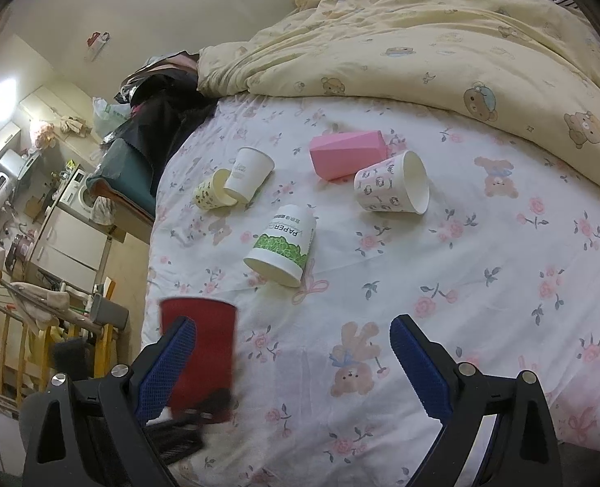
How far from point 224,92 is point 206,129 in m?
0.24

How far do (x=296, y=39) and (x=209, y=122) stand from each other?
40.3 centimetres

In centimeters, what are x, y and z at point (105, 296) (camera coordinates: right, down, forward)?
(-166.7, 44.7, 164.3)

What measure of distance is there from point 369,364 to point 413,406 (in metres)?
0.06

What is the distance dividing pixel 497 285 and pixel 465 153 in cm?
17.2

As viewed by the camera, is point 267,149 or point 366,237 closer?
point 366,237

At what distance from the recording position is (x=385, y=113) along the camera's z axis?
1.171 ft

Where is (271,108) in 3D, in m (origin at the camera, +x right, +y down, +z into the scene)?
(-0.070, -0.347, 0.575)

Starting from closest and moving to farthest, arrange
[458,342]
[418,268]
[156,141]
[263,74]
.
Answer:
[458,342] < [418,268] < [263,74] < [156,141]

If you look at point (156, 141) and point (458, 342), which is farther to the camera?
point (156, 141)

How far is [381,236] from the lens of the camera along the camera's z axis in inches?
11.13

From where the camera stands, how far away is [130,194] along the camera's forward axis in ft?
1.81

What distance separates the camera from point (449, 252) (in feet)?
0.75

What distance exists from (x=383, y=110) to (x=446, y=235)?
0.812ft

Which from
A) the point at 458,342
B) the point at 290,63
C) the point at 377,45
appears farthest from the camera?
the point at 290,63

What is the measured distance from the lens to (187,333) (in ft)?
0.34

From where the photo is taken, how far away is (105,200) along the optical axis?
0.73 metres

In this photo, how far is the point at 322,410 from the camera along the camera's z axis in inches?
8.26

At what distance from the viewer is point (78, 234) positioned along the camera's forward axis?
1876 mm

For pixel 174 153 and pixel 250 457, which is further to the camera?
pixel 174 153

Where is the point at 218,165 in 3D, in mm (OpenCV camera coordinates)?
(-183, -178, 533)

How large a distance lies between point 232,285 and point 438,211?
0.952ft

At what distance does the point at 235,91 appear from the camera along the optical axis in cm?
75.9
